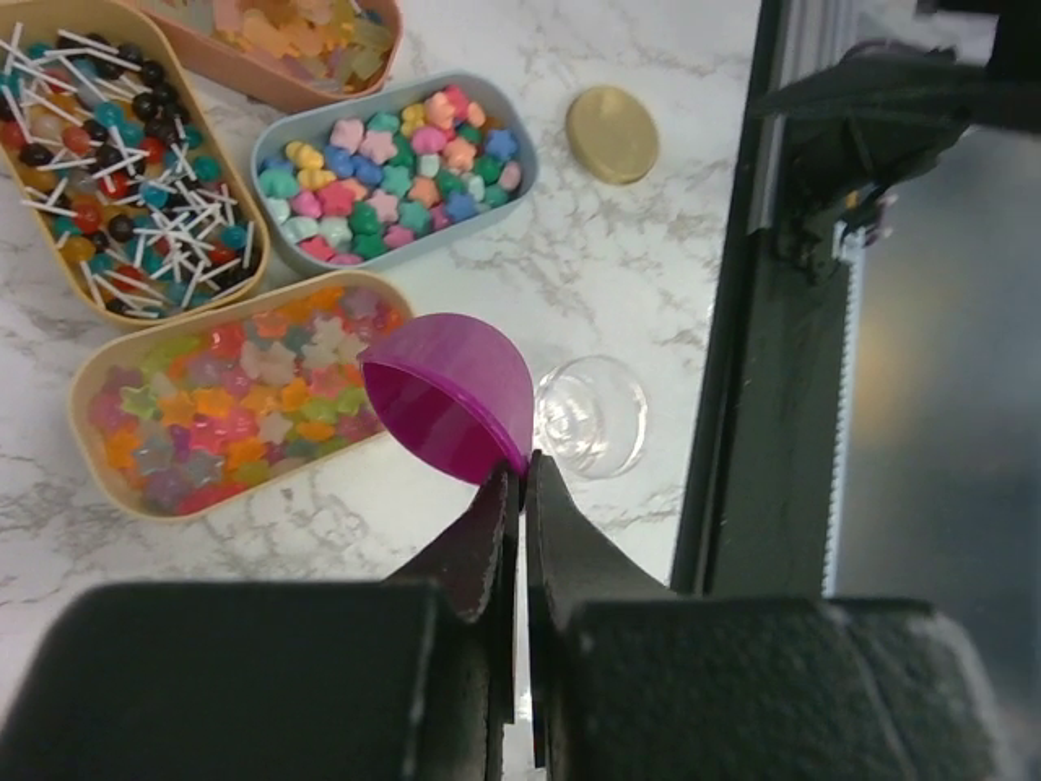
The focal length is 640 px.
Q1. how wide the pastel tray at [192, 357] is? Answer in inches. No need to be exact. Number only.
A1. 4

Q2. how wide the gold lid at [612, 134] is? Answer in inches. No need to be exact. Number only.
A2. 3

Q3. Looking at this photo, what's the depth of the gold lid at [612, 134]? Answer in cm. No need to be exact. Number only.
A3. 53

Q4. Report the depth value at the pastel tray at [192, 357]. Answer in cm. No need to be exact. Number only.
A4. 36

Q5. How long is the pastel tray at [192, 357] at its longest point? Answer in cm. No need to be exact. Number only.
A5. 19

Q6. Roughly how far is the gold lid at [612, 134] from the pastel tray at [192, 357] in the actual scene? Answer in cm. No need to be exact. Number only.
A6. 36

